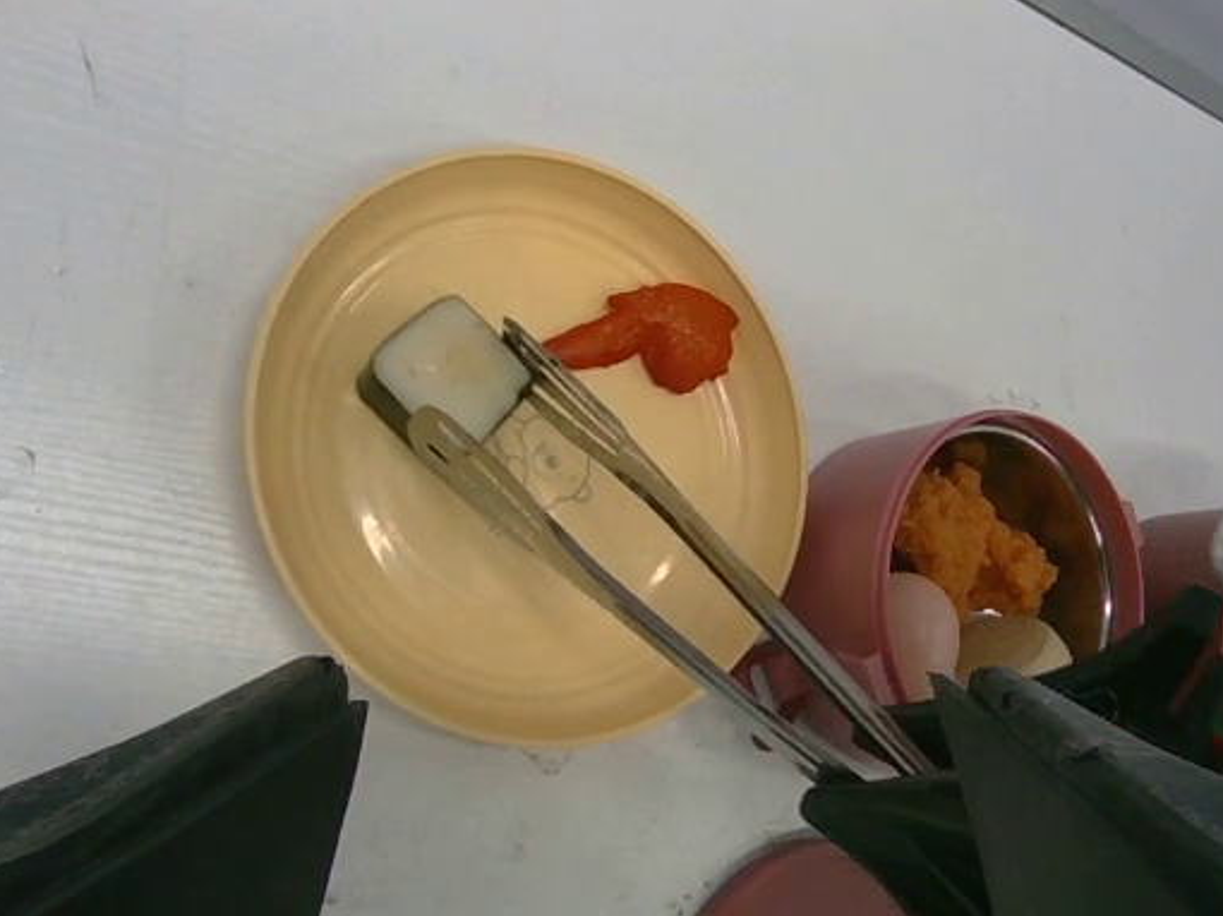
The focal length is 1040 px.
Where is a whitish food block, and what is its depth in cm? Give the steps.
Pixel: (452, 365)
Edges: (395, 330), (492, 427)
Span in pixels = √((492 − 395)² + (427 − 330)²) = 137 px
True span ≈ 4.1 cm
Depth = focal length × true span / span in pixels = 1040 × 4.1 / 137 = 31.1 cm
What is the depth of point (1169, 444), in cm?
55.6
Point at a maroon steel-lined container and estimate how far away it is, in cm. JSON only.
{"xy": [847, 528], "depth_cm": 38.2}
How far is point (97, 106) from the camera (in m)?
0.30
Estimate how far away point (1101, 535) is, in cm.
43.7
